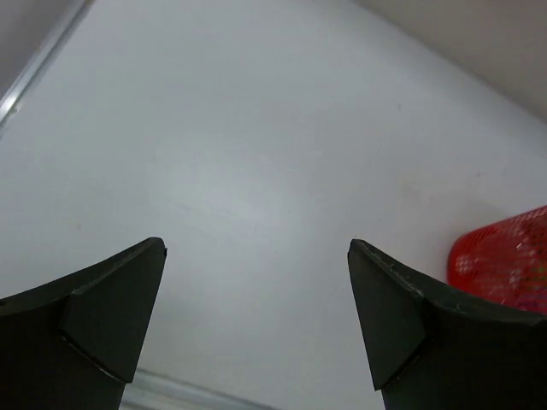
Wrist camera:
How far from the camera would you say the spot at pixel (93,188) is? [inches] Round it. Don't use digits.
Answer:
sixteen inches
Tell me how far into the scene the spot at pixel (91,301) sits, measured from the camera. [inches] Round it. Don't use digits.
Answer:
four inches
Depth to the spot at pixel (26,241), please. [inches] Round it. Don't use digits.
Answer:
fifteen inches
